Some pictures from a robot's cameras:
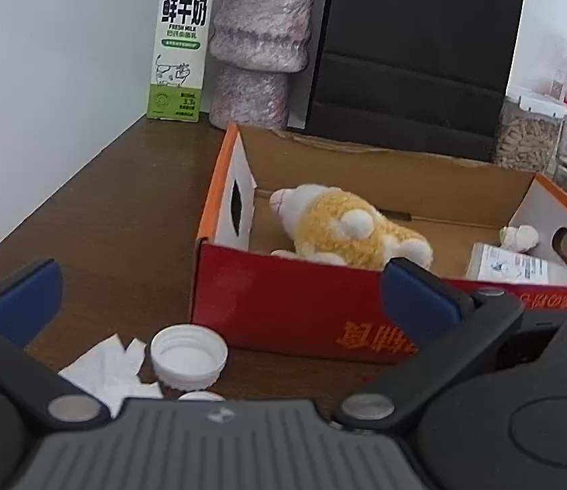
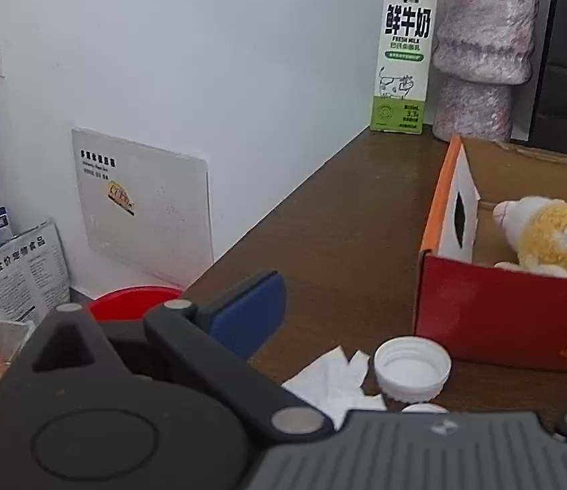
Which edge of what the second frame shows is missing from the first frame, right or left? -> left
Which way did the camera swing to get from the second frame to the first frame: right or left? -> right
